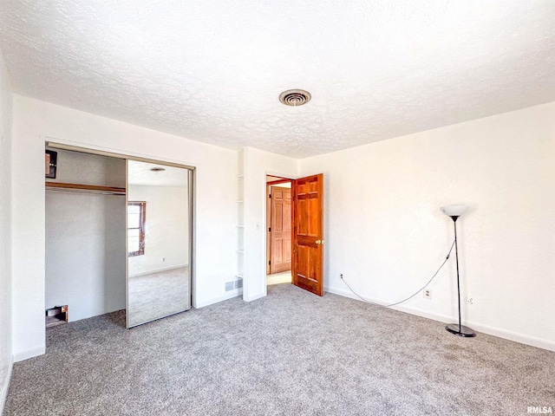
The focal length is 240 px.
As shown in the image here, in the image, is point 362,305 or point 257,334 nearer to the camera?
point 257,334

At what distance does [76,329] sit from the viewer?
9.43 feet

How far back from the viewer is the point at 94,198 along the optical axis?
337cm

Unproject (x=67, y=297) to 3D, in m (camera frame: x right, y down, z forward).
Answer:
(-2.78, 1.19, 3.12)

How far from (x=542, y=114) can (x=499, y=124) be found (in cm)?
33

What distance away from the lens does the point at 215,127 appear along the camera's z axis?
3.04 m

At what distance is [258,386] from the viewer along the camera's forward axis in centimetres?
192

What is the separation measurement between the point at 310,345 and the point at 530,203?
2825 millimetres

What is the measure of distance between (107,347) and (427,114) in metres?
4.35

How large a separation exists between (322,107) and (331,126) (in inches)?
23.0

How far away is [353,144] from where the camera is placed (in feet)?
12.5

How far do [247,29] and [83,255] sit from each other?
11.6 feet

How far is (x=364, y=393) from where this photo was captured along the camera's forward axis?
184 cm

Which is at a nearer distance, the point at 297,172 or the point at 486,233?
the point at 486,233

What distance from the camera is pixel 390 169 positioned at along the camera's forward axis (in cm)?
358

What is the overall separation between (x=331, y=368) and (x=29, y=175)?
3434mm

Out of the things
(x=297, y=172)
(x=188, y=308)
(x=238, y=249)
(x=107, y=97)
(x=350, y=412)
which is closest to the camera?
(x=350, y=412)

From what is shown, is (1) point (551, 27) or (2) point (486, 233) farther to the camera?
(2) point (486, 233)

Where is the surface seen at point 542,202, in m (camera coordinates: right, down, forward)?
(2.79, -0.06, 2.48)

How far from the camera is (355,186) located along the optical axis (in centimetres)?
398

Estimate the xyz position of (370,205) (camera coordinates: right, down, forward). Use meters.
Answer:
(1.50, -0.03, 3.79)

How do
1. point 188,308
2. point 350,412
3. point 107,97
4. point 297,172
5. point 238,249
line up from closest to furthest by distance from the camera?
point 350,412 < point 107,97 < point 188,308 < point 238,249 < point 297,172

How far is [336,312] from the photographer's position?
3.37m
